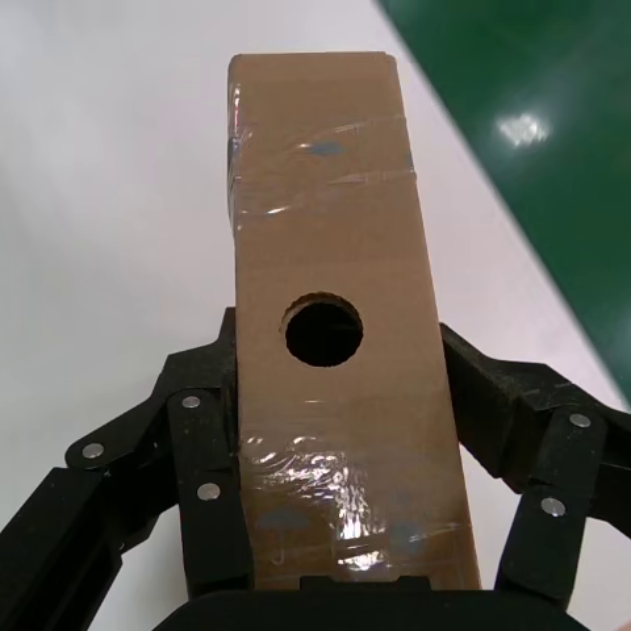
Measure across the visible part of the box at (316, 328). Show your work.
True span ≈ 4.7 cm
Opposite edges: (237, 341), (436, 309)
Span in pixels = √((436 - 237)² + (341 - 309)²) = 202 px
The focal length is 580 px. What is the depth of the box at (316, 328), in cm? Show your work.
Distance from the camera = focal length · true span / span in pixels = 580 · 4.7 / 202 = 13.5 cm
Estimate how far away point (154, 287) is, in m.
0.398
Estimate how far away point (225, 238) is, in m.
0.419
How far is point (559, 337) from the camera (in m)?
0.434
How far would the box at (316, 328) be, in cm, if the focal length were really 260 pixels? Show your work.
Distance from the camera = focal length · true span / span in pixels = 260 · 4.7 / 202 = 6.0 cm
